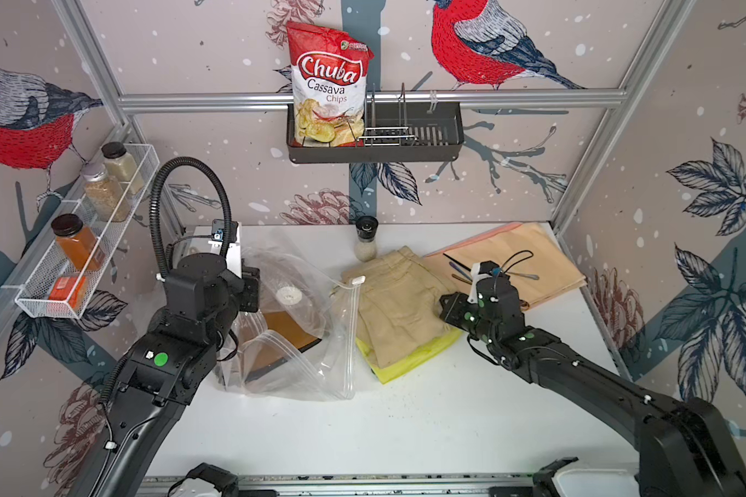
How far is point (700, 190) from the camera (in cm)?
77.1
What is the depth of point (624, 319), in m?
0.993
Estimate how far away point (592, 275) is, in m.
1.111
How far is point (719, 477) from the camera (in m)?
0.436
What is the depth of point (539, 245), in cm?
117.6
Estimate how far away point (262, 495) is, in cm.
76.0
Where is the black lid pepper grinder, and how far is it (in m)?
(366, 225), 1.078 m
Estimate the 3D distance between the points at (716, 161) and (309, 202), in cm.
94.4
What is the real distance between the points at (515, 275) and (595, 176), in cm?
34.9
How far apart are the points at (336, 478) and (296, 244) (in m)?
0.626
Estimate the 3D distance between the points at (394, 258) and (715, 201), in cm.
63.6
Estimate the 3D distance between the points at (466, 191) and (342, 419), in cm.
76.0
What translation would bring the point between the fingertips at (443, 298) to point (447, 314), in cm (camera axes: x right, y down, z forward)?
-1.9, 2.0, -11.0
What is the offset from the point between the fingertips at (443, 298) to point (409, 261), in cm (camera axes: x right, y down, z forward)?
-6.2, -8.2, 9.3
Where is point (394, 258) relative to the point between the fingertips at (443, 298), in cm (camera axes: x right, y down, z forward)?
-9.6, -9.0, 12.6
